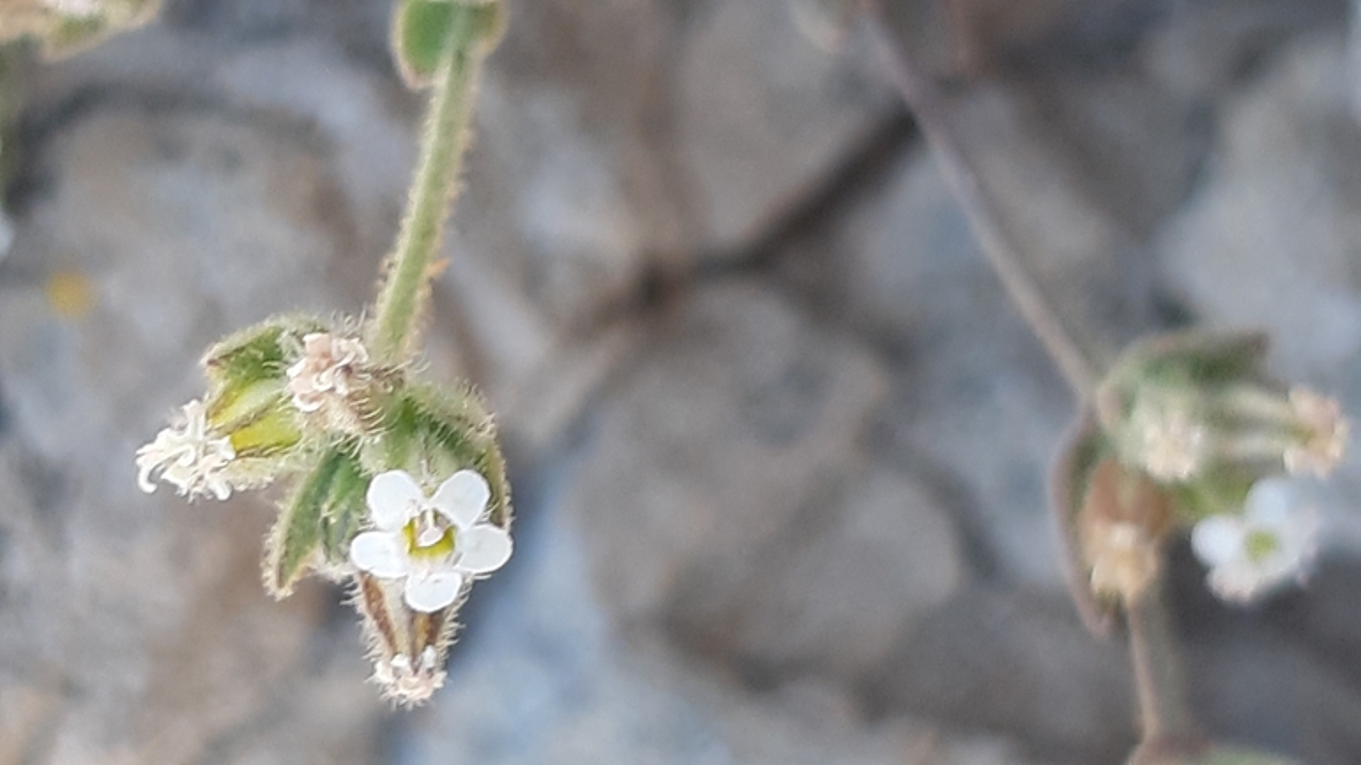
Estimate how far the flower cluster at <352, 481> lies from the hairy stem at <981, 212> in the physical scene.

3.2 centimeters

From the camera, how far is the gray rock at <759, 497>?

7.9 centimeters

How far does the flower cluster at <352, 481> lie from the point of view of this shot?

5.7 centimeters

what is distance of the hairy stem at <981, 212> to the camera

7.5 centimeters

